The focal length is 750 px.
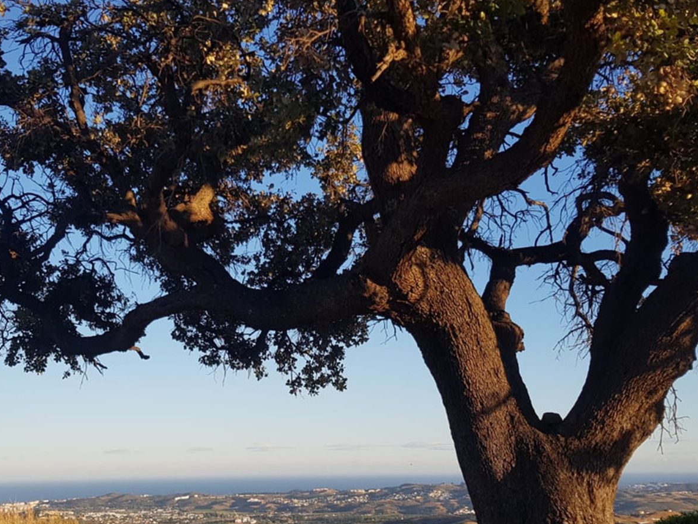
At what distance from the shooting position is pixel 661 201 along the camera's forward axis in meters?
6.89

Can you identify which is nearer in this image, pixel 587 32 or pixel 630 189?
pixel 587 32

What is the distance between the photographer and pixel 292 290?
6.88 m

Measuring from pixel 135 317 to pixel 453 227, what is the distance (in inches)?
130

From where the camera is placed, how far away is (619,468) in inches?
236

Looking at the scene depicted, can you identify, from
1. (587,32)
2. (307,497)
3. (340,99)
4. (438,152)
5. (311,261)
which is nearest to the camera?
(587,32)

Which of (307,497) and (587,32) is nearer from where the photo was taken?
(587,32)

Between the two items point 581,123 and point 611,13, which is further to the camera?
point 581,123

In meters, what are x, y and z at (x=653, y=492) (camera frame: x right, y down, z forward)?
(26.18, 19.97, 66.47)

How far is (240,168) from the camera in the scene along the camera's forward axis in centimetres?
893

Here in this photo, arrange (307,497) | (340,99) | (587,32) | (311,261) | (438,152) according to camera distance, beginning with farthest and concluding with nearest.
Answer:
(307,497) > (311,261) > (340,99) > (438,152) > (587,32)

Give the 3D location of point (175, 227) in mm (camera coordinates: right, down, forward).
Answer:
(-1777, -354, 7645)

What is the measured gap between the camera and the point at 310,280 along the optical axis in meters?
7.19

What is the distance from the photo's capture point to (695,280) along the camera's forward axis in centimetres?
602

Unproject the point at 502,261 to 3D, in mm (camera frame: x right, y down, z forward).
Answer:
(1538, 2, 7843)

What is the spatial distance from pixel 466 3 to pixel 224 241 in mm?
4429

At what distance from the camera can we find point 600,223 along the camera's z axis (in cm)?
809

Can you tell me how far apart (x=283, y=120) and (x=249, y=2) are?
67.6 inches

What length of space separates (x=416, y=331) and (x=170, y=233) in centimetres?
277

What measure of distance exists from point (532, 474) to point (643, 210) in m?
2.86

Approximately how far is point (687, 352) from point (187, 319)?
6.49 m

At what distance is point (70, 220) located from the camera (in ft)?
29.0

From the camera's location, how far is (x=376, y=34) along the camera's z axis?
22.2 feet
